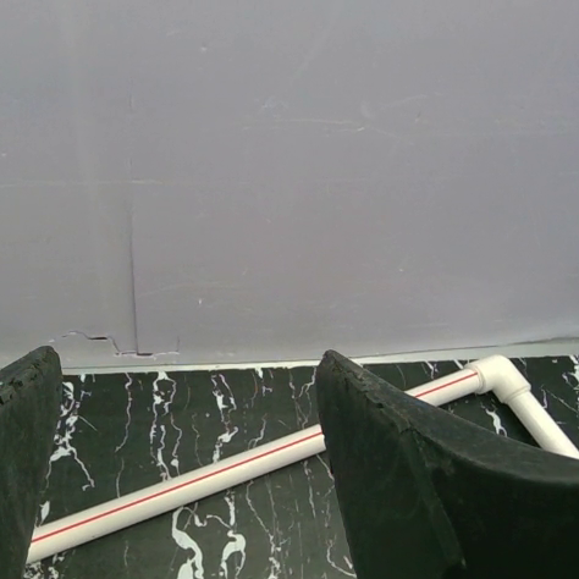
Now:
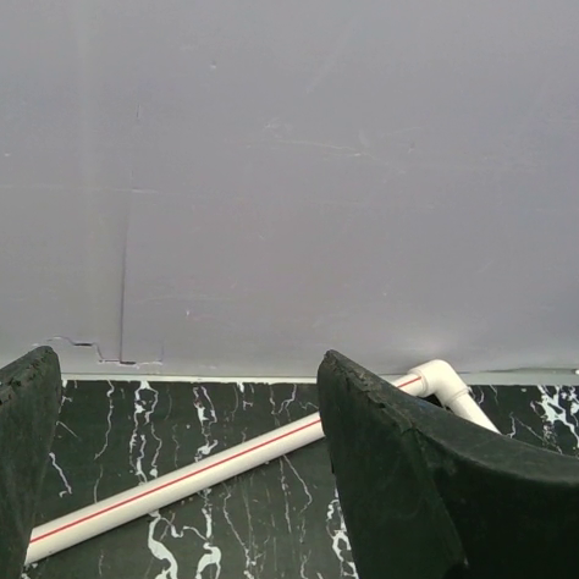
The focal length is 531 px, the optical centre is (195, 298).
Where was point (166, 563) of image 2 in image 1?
[191, 552]
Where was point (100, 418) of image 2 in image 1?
[119, 410]
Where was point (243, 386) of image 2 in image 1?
[262, 372]
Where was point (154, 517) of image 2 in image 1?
[178, 507]
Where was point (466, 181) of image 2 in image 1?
[479, 148]
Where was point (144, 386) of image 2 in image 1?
[162, 377]
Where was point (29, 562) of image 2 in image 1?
[51, 556]
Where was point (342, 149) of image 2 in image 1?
[345, 124]
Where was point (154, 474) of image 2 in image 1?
[175, 464]
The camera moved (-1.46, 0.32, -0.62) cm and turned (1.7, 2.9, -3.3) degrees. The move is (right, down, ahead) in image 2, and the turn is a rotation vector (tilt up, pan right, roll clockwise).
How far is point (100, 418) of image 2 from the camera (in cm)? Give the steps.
In image 1: (119, 410)
Lens distortion: small
Corrected for the turn = (119, 410) rotated by (-1.7, -2.9, 3.3) degrees = (84, 422)
Shift in x = 84 - 100 = -16 px
Pixels from centre = 84 - 195 = -111 px
Depth = (focal length · move right - pixels from centre · move ahead) / shift = (531 · (-1.46) - (-111) · (-0.62)) / (-16) = (-775.26 - 68.82) / (-16) = -844.08 / (-16) = 52.8 cm
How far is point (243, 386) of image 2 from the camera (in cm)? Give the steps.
In image 1: (262, 372)
Lens distortion: small
Corrected for the turn = (262, 372) rotated by (-1.7, -2.9, 3.3) degrees = (230, 391)
Shift in x = 230 - 243 = -13 px
Pixels from centre = 230 - 195 = 35 px
Depth = (focal length · move right - pixels from centre · move ahead) / shift = (531 · (-1.46) - 35 · (-0.62)) / (-13) = (-775.26 - (-21.7)) / (-13) = -753.56 / (-13) = 58.0 cm
